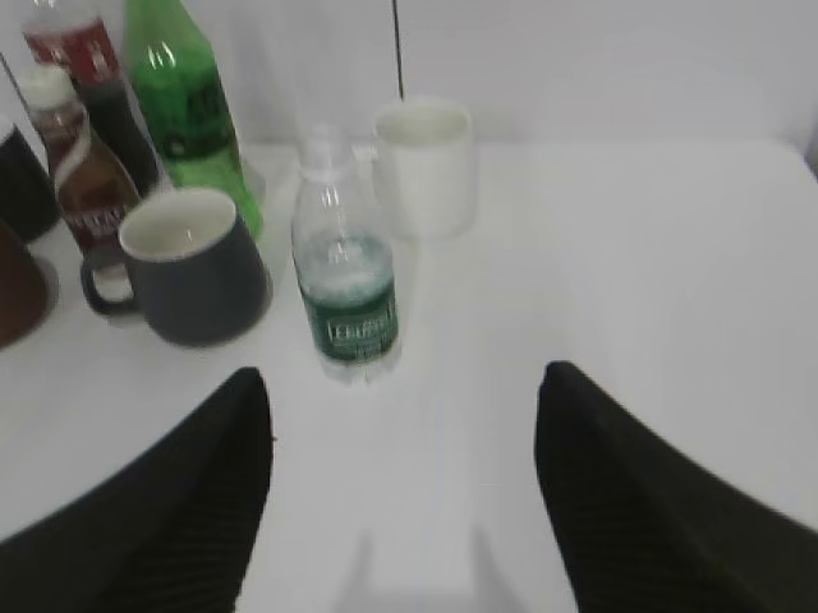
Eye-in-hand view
Operator: Would a person facing the camera need to reach to their right to get the cup?
Robot: yes
Operator: Pulling the cup to centre it in the picture: is the leading edge its right or left side?
Robot: right
Operator: Fill the blank with left or right so the sentence is incorrect for the camera view: 'The gripper is not to the ___ of the green bottle located at (169, 54).'
Robot: right
